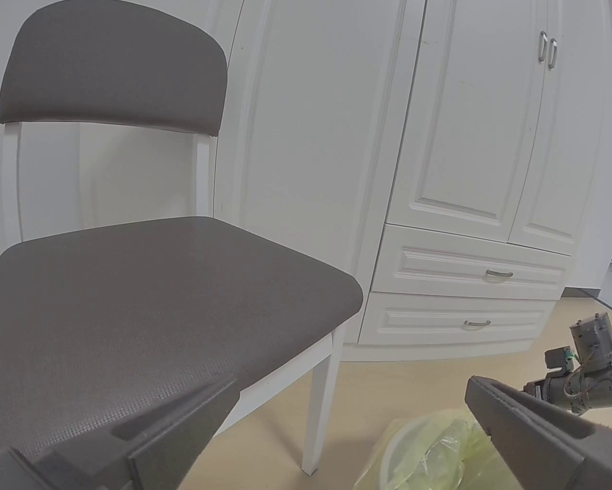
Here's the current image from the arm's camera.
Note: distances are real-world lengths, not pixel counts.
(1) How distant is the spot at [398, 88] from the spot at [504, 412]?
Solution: roughly 0.596 metres
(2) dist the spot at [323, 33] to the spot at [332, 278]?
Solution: roughly 0.514 metres
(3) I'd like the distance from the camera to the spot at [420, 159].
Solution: roughly 0.521 metres
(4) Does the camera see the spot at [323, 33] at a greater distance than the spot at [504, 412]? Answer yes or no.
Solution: yes
